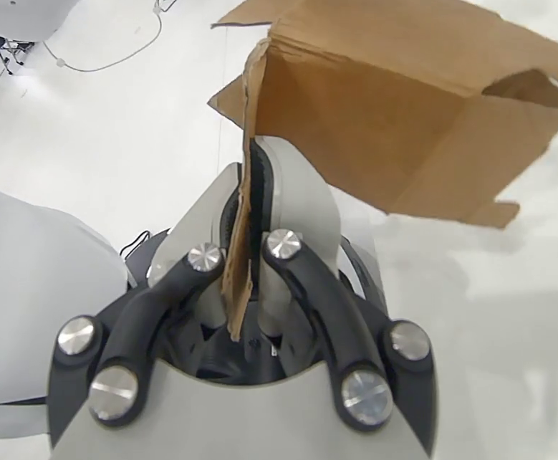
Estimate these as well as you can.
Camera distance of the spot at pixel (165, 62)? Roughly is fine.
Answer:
1.9 metres
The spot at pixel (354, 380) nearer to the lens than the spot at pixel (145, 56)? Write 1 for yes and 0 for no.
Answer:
1
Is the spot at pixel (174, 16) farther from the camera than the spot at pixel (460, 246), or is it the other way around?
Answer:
the spot at pixel (174, 16)
